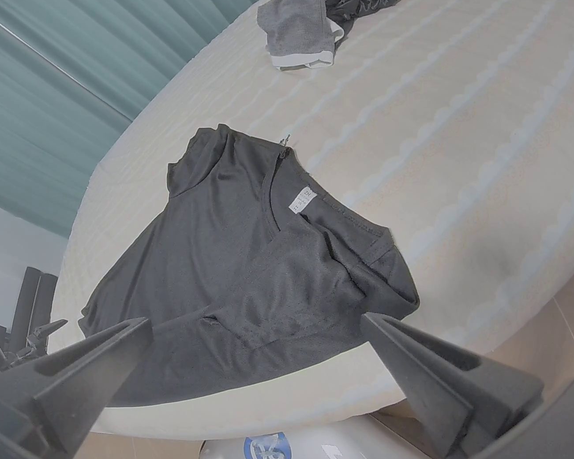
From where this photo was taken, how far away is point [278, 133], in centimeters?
32.4
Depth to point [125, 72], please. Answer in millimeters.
1035
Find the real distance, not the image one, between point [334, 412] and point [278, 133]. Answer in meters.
0.338
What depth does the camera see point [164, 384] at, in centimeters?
24.6
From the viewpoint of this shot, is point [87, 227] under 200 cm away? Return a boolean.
True
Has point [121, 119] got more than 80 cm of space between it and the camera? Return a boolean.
True
